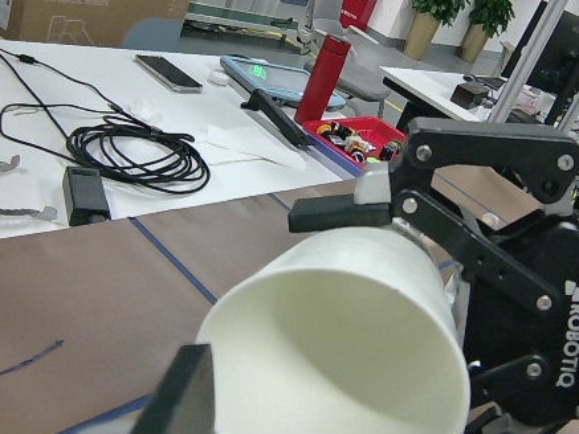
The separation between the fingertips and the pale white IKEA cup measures 3.4 centimeters.
